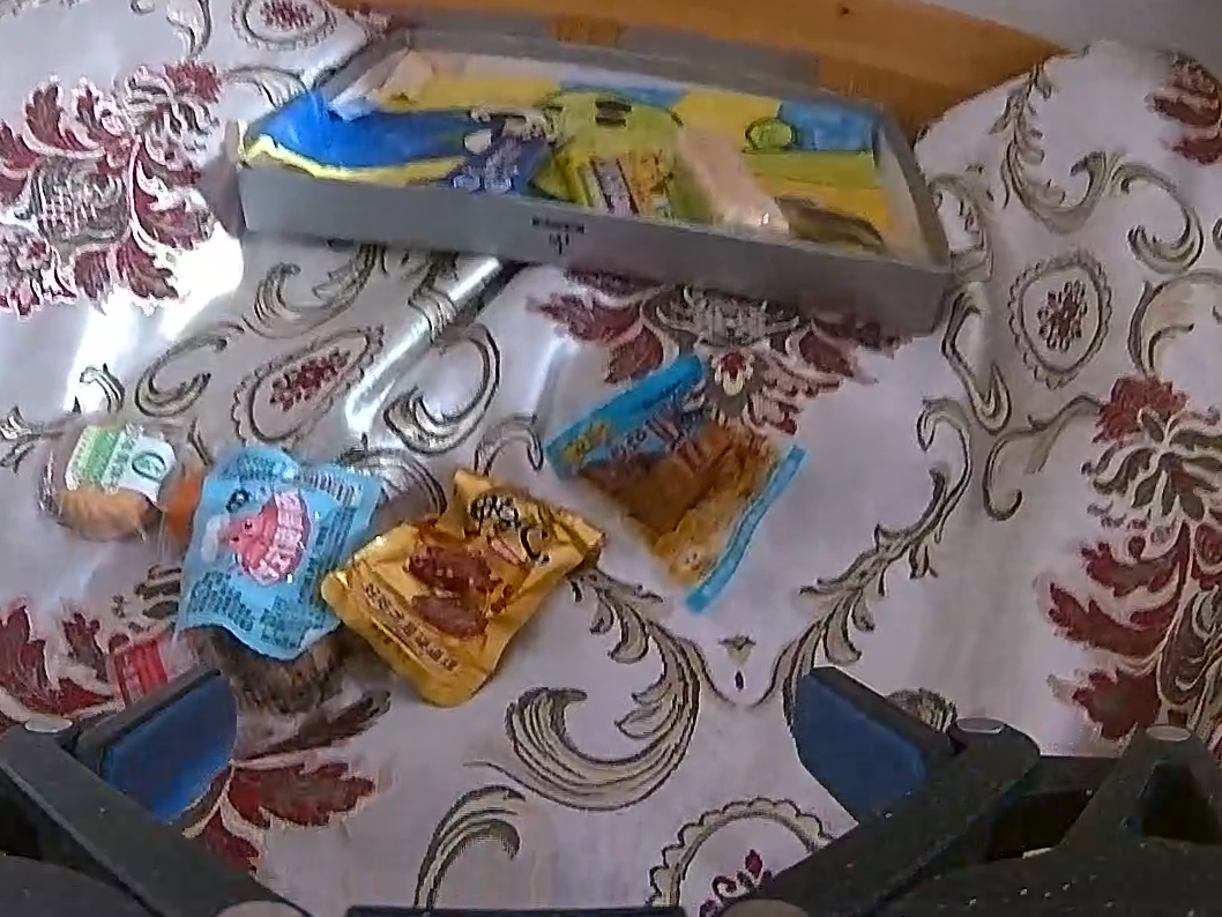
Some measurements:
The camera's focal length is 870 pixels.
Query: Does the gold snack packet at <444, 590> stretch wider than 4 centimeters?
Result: Yes
